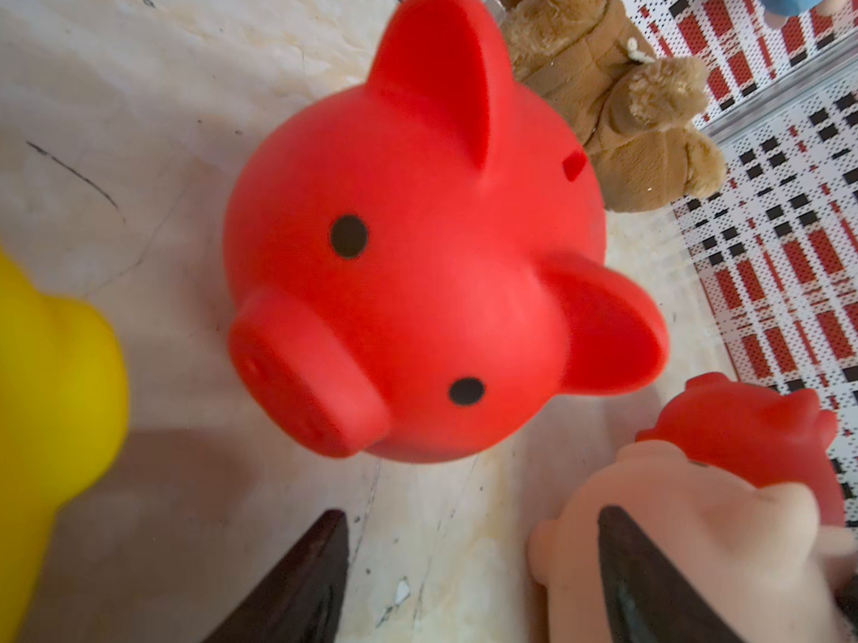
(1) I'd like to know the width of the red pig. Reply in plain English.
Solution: The physical width of the red pig comes out to 0.092 m.
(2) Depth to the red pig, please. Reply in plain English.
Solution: The z-distance from the camera to the red pig is 0.074 m.
